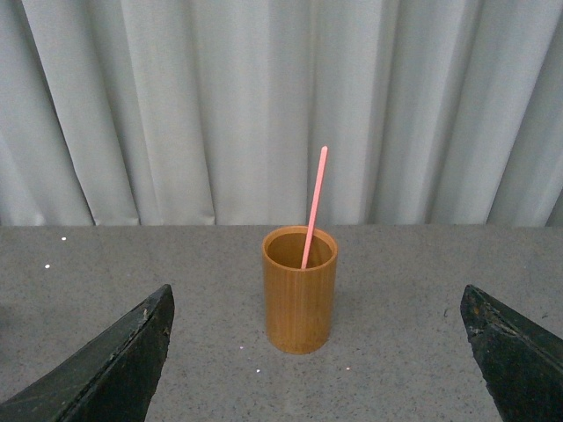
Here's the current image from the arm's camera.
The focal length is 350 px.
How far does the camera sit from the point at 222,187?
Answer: roughly 64.1cm
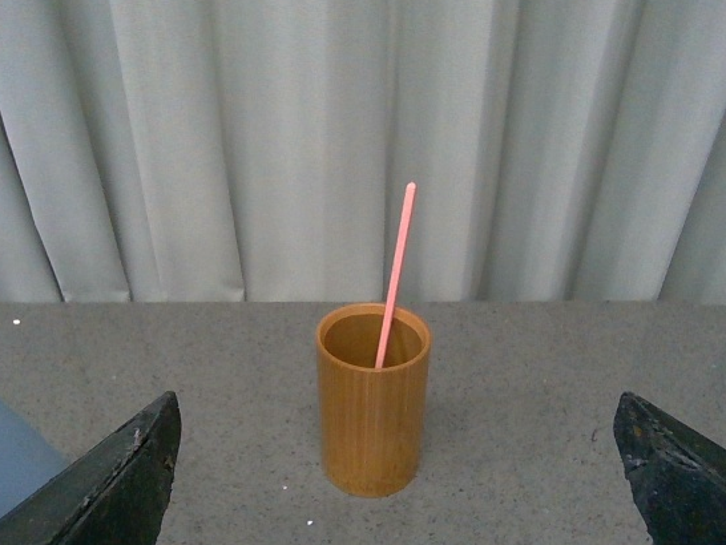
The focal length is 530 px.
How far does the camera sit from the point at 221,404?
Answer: roughly 49.4cm
